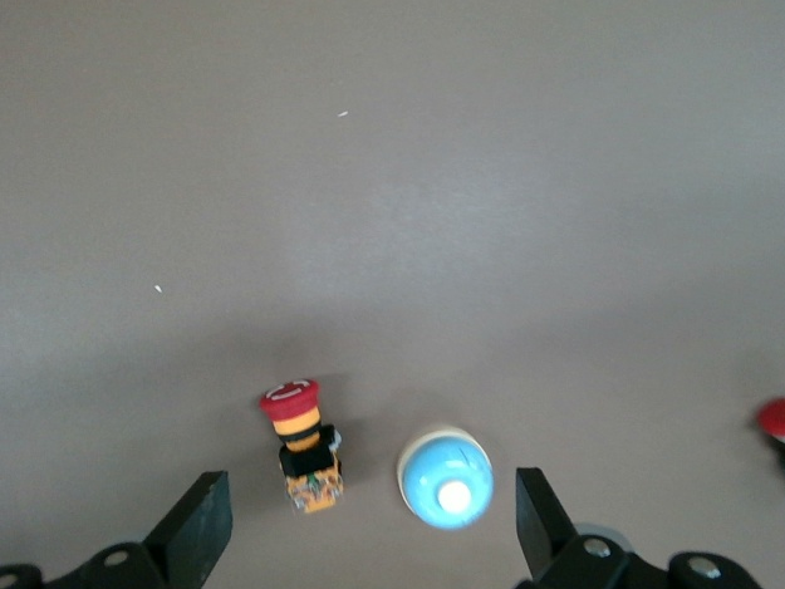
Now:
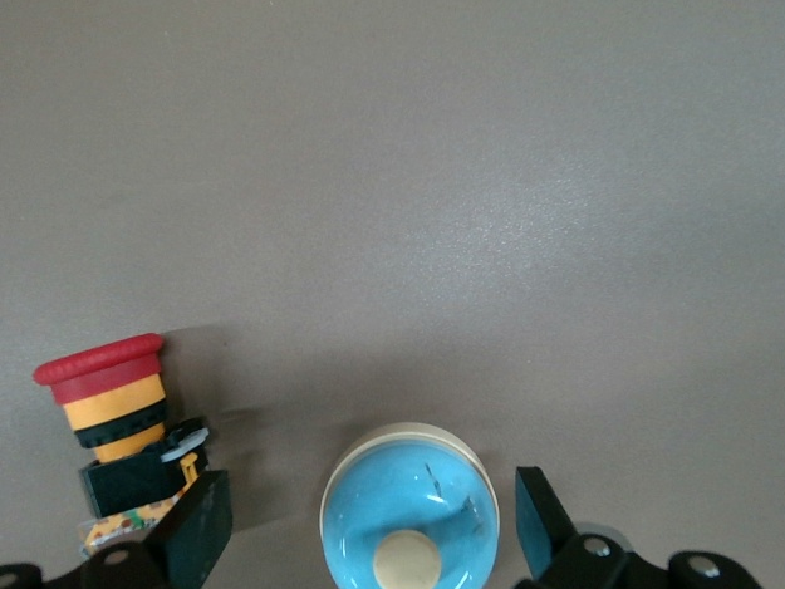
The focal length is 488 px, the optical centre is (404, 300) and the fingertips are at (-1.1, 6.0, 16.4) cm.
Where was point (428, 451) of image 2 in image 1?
[460, 443]
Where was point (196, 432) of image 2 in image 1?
[334, 432]
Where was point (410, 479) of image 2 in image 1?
[454, 457]
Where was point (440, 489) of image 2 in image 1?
[468, 461]
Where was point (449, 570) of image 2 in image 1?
[472, 499]
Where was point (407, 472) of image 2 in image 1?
[452, 453]
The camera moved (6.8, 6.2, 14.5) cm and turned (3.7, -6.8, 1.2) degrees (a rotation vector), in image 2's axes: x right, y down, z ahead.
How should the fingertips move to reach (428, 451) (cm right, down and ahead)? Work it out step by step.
In image 1: (460, 443)
Lens distortion: small
With the camera's turn undone = (460, 443) rotated by (-3.7, 6.8, -1.2) degrees = (525, 480)
Disparity in x = 525 − 428 = 97 px
Pixels from centre = 525 − 404 = 121 px
Depth = (focal length × move right − pixels from centre × move ahead) ÷ disparity = (488 × 6.8 − 121 × 14.5) ÷ 97 = (3318.4 − 1754.5) ÷ 97 = 1563.9 ÷ 97 = 16.1 cm
Right of the camera = (x − centre x) × depth ÷ focal length = (428 − 404) × 16.1 ÷ 488 = 0.8 cm
Down from the camera = (y − centre y) × depth ÷ focal length = (451 − 300) × 16.1 ÷ 488 = 5.0 cm
Offset = (right, down, depth) − fingertips = (0.8, 5.0, 16.1) − (-1.1, 6.0, 16.4) = (1.9, -1.0, -0.3) cm
Would closing now pinch that exact spot? yes
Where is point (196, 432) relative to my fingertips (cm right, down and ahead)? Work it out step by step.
In image 1: (334, 432)
Lens distortion: small
With the camera's turn undone = (334, 432) rotated by (-3.7, 6.8, -1.2) degrees = (395, 466)
Disparity in x = 395 − 196 = 199 px
Pixels from centre = 395 − 404 = -9 px
Depth = (focal length × move right − pixels from centre × move ahead) ÷ disparity = (488 × 6.8 − (-9) × 14.5) ÷ 199 = (3318.4 − (-130.5)) ÷ 199 = 3448.9 ÷ 199 = 17.3 cm
Right of the camera = (x − centre x) × depth ÷ focal length = (196 − 404) × 17.3 ÷ 488 = -7.4 cm
Down from the camera = (y − centre y) × depth ÷ focal length = (432 − 300) × 17.3 ÷ 488 = 4.7 cm
Offset = (right, down, depth) − fingertips = (-7.4, 4.7, 17.3) − (-1.1, 6.0, 16.4) = (-6.3, -1.3, 0.9) cm
Would closing now pinch that exact spot? no
